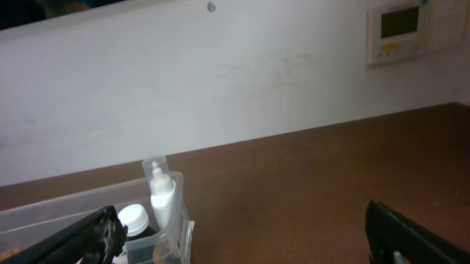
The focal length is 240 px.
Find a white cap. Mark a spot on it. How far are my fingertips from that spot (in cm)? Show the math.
Where the fingertips would meet: pixel (232, 218), depth ≈ 9.5 cm
White cap: pixel (133, 215), depth ≈ 25.9 cm
Forward = object depth − fingertip depth = 25.9 − 9.5 = 16.4 cm
Right of the fingertips ≈ -10.9 cm
Down from the fingertips ≈ 5.8 cm
Straight-line distance = √(forward² + right² + down²) = √(16.4² + (-10.9)² + 5.8²) = 20.5 cm
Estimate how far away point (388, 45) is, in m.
0.548
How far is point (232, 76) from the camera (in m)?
0.603
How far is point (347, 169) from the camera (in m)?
0.442
